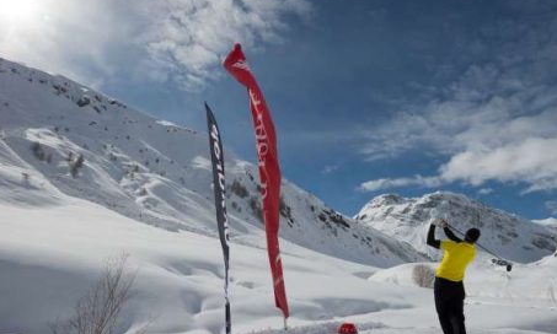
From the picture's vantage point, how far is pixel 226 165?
6583 centimetres

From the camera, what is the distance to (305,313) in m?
13.6

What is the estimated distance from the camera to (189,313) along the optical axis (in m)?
11.0

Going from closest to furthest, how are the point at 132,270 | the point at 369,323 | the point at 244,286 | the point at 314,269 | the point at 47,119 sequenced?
the point at 369,323 → the point at 132,270 → the point at 244,286 → the point at 314,269 → the point at 47,119

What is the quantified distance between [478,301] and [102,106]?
6144 cm

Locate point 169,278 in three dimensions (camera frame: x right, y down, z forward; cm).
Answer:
(-307, 316, 1255)

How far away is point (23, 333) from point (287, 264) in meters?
17.4

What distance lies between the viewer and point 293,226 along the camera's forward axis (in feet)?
198

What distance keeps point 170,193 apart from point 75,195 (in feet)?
44.8

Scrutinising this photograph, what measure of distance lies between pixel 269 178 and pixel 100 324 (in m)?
3.73

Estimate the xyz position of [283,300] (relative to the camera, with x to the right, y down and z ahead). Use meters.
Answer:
(0.09, 2.29, 7.42)

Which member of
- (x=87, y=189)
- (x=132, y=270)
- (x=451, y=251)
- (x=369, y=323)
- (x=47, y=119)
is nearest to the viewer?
(x=451, y=251)

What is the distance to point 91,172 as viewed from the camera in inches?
1713

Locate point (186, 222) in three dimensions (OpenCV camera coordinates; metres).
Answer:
(-8.47, 5.23, 41.18)

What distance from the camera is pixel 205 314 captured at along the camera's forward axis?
35.8 feet

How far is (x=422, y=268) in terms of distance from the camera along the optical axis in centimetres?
3098

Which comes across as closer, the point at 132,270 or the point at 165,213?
the point at 132,270

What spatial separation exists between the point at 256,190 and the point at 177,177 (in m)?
11.5

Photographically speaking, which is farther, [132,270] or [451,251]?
[132,270]

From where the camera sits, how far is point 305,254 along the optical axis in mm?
42688

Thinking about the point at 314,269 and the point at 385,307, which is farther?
the point at 314,269

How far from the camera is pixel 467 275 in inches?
1266

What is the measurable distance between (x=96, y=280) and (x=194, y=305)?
98.0 inches
